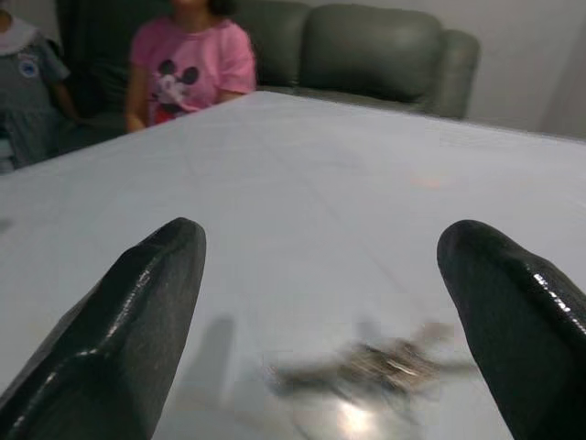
Answer this for the image: the keys at (381, 366) closer to the camera than the point at (339, 283)? True or false?
True
The point at (396, 419): less than 10 cm from camera? True or false?
False
Which is at less depth: the point at (196, 190) or the point at (397, 321)?
The point at (397, 321)
I wonder if the point at (292, 331) is further away from the camera than the point at (563, 306). True or false?
True
